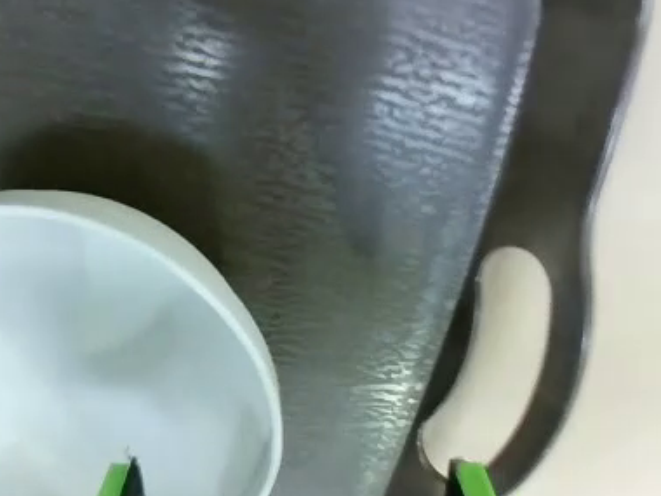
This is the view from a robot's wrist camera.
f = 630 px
> How far is the surface at (609, 442) away from the surface at (484, 392)? Reply in plain English.
Straight-line distance, the surface at (609, 442) to the surface at (484, 392): 6.8 centimeters.
> How far is the tray at (298, 94) away from the bowl at (20, 355)? Reply in plain English.
Straight-line distance, the tray at (298, 94) to the bowl at (20, 355): 11.1 centimeters.
> How far is the surface at (536, 413) away from the surface at (289, 79)? Reply in plain English.
Straight-line distance, the surface at (536, 413) to the surface at (289, 79): 11.6 centimeters.
> How far is the surface at (560, 75) away from the surface at (653, 237)? Reply in plain English.
Straight-line distance, the surface at (560, 75) to the surface at (653, 237): 7.0 centimeters.
> Under 10 centimeters from the camera, the bowl at (20, 355)? True or false?
False
> What's the z-distance of the tray at (298, 94) from the camera? Answer in a sentence.
The camera is separated from the tray at (298, 94) by 16.2 centimeters.
> Distance of the surface at (289, 79) from camera < 39 centimeters? True or false?
True
